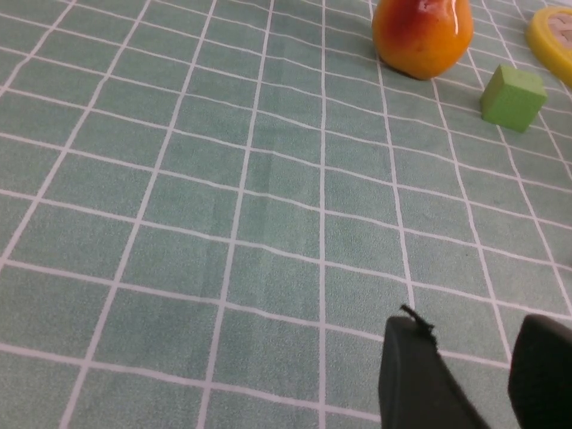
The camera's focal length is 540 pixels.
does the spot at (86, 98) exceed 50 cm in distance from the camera No.
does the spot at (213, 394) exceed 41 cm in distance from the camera No.
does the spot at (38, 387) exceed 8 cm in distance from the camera Yes.
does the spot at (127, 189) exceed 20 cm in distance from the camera Yes.
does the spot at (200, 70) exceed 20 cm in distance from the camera Yes.
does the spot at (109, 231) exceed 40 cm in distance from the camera No.
